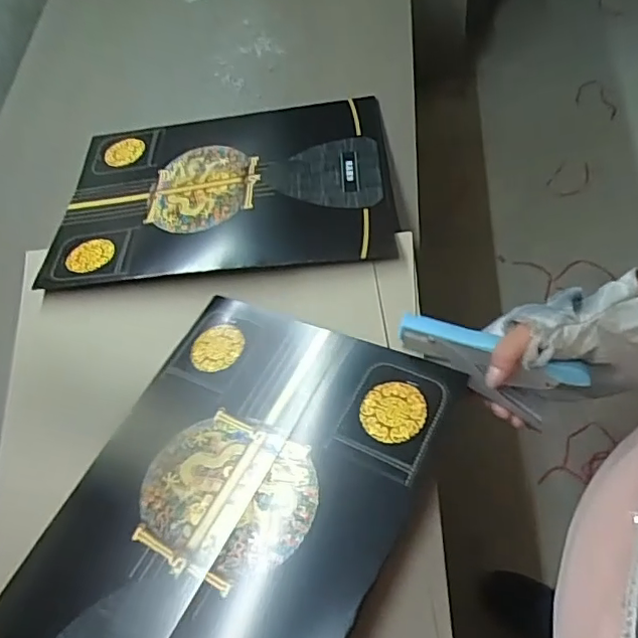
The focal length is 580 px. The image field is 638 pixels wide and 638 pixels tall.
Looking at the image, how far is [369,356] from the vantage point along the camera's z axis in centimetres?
51.1

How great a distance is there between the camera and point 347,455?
0.464 m

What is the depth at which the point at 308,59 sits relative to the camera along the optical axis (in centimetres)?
84.1

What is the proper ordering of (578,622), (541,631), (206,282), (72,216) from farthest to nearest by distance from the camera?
(541,631), (72,216), (206,282), (578,622)

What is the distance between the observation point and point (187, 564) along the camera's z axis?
0.448 m

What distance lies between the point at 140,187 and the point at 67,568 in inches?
17.29

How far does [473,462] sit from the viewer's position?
129.4 centimetres

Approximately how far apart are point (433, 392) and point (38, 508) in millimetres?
373

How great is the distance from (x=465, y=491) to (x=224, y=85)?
38.23 inches

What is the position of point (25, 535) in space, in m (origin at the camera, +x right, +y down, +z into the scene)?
(-0.262, 0.194, 0.516)

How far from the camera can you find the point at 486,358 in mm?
466

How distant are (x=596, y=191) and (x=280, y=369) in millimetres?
1477

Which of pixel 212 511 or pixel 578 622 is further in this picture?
pixel 212 511

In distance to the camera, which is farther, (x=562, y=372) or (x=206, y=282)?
(x=206, y=282)

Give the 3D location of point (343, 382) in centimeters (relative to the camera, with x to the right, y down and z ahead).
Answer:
(2.1, 5.5, 50.2)

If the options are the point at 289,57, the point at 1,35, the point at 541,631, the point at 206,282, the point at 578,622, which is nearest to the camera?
the point at 578,622

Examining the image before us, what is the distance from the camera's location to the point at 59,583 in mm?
497

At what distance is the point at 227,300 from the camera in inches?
23.95

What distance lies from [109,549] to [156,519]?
73mm

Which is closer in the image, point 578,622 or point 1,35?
point 578,622

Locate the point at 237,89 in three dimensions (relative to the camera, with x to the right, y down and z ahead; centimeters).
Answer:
(-11.4, -32.4, 81.5)

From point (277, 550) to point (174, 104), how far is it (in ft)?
2.108

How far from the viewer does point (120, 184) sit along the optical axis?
2.423 ft
